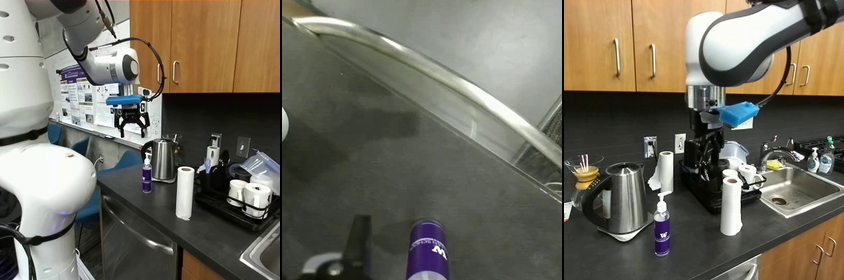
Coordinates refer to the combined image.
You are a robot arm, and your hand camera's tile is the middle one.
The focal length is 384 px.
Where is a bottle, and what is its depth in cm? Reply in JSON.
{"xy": [428, 256], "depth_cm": 41.5}
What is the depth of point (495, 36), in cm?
127.6
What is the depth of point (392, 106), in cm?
46.4
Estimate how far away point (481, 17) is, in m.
1.259
